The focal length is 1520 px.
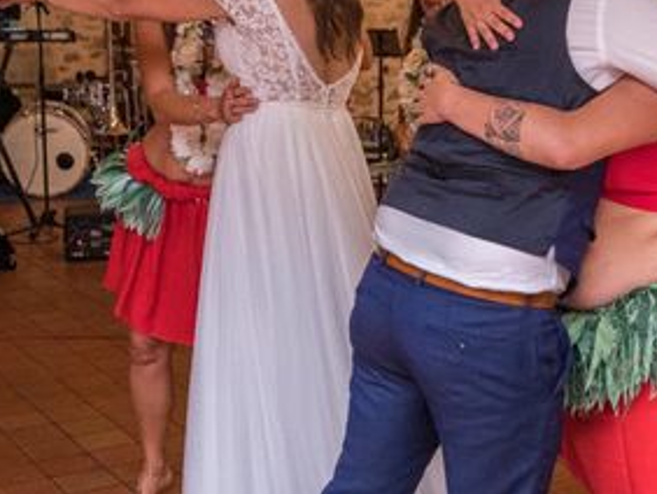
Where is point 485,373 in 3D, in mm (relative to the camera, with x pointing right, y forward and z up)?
(252, 2438, -203)

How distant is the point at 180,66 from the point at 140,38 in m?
0.12

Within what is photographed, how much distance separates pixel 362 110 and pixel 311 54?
6.85 metres

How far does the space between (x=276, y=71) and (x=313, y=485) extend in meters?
0.91

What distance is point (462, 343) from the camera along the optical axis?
7.99 ft

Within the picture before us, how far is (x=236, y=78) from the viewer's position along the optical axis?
3381 mm

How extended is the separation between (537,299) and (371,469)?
43cm

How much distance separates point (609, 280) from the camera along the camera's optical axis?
260cm

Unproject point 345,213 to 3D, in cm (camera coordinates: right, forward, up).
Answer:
(4, 334, 7)

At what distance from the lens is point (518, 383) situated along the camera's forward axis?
2.46 m

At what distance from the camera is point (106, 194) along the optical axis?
12.8ft

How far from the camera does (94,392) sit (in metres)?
5.13

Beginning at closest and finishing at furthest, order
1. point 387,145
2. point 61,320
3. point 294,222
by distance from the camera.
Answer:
point 294,222
point 61,320
point 387,145

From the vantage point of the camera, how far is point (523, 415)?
2477 millimetres

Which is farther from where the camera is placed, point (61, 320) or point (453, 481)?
point (61, 320)

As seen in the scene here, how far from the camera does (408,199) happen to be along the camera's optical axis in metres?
2.54

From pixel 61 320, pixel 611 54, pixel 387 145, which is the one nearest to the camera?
pixel 611 54

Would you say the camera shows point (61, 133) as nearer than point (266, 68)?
No

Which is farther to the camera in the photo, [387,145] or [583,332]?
[387,145]

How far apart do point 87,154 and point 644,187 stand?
6.57 meters

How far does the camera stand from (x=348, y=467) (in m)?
2.65

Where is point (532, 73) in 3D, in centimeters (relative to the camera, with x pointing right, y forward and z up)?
(32, 241, 27)

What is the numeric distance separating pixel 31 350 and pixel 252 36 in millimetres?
2749
